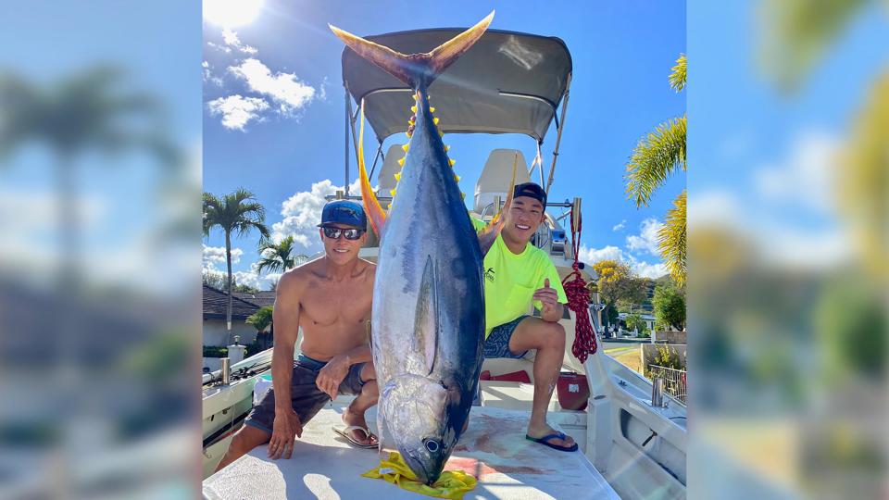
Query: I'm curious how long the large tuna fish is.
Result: Estimated 1.47 m.
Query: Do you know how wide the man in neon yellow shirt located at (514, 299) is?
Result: 0.43 m
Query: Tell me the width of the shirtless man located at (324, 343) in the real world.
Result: My estimate is 0.48 m.
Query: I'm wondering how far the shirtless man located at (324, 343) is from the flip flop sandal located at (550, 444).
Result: 1.22 m or so.
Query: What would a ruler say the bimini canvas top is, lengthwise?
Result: Estimated 1.59 m.
